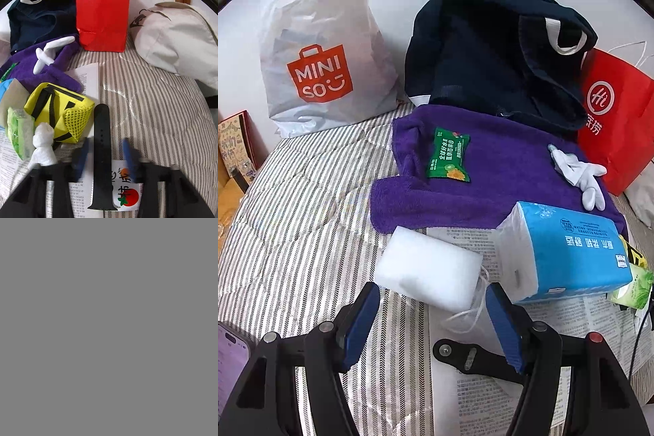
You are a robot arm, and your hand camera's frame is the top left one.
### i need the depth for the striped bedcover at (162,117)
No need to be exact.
6 inches.

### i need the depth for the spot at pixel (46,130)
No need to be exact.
4 inches.

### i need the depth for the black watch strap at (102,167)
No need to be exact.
4 inches.

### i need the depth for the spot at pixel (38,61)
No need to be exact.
7 inches.

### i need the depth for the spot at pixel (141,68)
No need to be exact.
8 inches.

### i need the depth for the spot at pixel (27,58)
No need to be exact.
10 inches.

